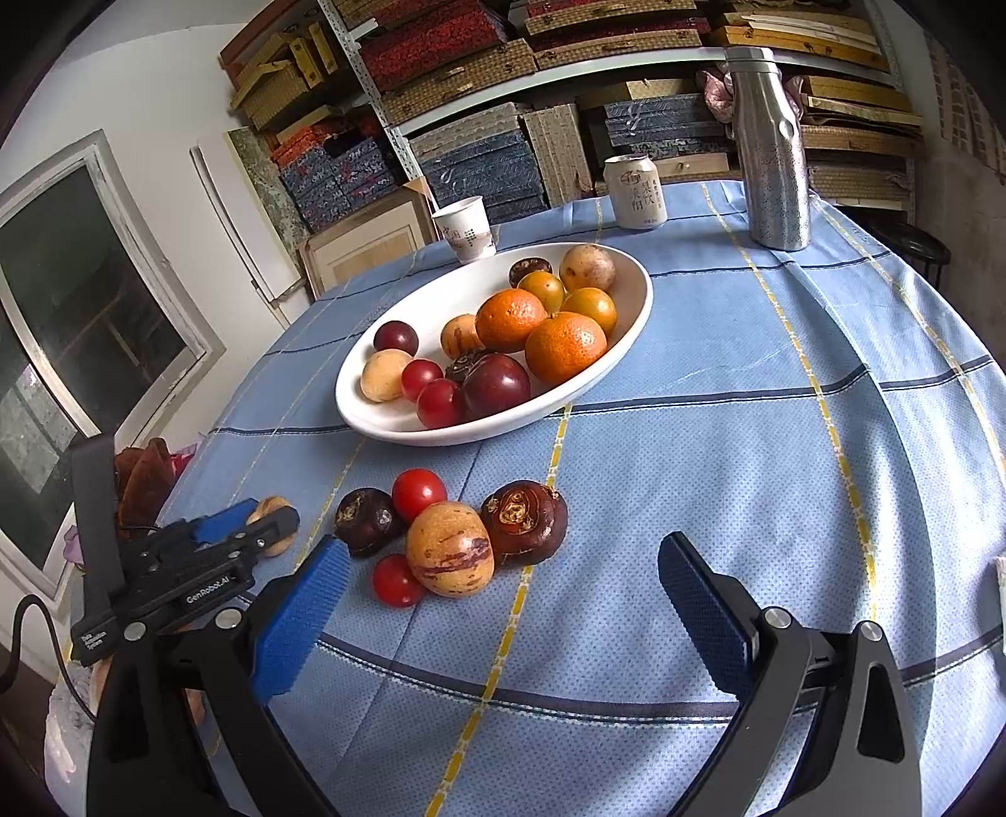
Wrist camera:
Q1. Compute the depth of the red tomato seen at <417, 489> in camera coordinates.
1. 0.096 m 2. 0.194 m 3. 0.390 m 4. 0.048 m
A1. 2

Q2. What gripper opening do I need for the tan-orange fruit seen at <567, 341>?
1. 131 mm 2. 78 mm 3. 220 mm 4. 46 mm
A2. 4

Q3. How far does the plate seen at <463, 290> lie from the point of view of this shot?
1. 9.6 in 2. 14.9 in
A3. 2

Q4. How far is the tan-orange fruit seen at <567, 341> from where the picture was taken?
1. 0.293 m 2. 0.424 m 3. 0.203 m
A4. 3

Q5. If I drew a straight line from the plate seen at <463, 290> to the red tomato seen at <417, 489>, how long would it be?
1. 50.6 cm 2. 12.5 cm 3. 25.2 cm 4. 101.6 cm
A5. 3

